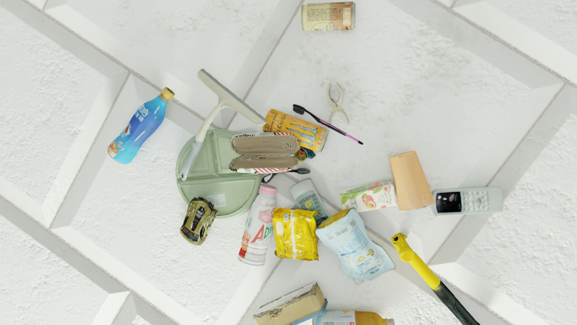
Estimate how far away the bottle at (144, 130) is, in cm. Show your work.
Opposite edges: (170, 90), (114, 160)
Real size across the view ~ 22.0 cm
Size in pixels = sqrt((170 - 114)**2 + (160 - 90)**2) = 90 px
Focal length ~ 410 px
Depth = focal length * real size / size in pixels = 410 * 22.0 / 90 = 100.2 cm
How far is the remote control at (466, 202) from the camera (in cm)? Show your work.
Opposite edges: (430, 206), (502, 202)
Real size across the view ~ 16.0 cm
Size in pixels = sqrt((502 - 430)**2 + (206 - 202)**2) = 72 px
Depth = focal length * real size / size in pixels = 410 * 16.0 / 72 = 91.1 cm
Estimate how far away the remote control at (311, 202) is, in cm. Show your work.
Opposite edges: (298, 182), (321, 223)
Real size across the view ~ 11.2 cm
Size in pixels = sqrt((321 - 298)**2 + (223 - 182)**2) = 47 px
Depth = focal length * real size / size in pixels = 410 * 11.2 / 47 = 97.7 cm
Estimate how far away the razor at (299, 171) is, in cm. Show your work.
Opposite edges: (264, 183), (309, 149)
Real size across the view ~ 13.1 cm
Size in pixels = sqrt((309 - 264)**2 + (183 - 149)**2) = 56 px
Depth = focal length * real size / size in pixels = 410 * 13.1 / 56 = 95.9 cm
